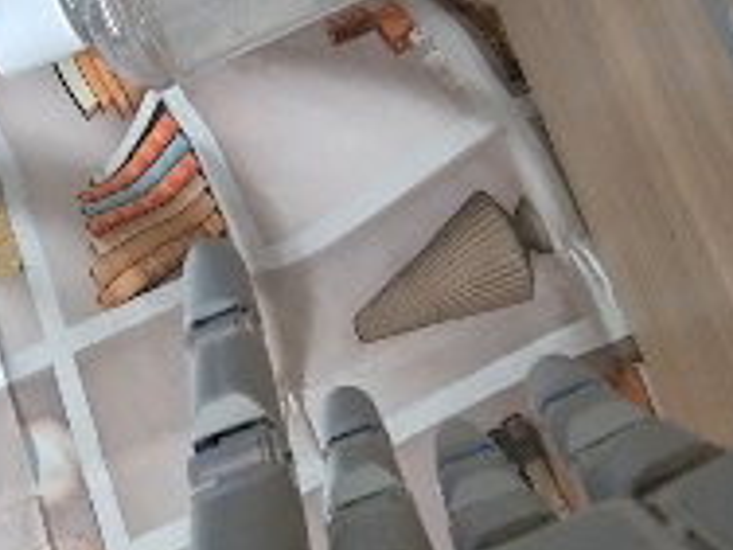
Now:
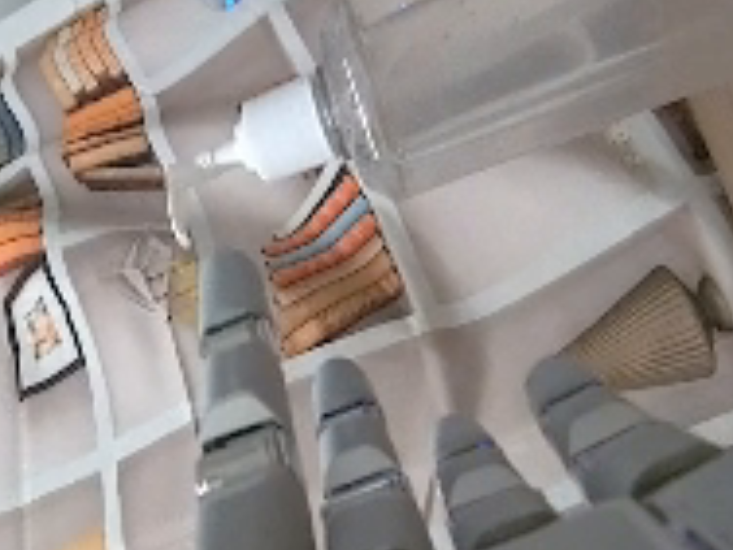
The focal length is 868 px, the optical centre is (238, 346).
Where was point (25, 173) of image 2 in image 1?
out of view
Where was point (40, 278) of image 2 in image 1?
out of view
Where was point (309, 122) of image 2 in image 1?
out of view
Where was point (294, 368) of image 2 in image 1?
[113, 320]
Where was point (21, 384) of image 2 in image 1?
out of view
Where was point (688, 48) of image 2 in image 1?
out of view
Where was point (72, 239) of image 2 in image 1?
out of view
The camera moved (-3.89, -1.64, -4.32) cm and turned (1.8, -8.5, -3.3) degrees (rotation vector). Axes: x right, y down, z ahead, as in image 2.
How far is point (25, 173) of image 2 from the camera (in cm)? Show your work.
Same point in image 1: out of view, so can't triangulate
Estimated depth ≈ 93.3 cm
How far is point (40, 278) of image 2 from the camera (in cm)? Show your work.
Same point in image 1: out of view, so can't triangulate
Estimated depth ≈ 82.8 cm
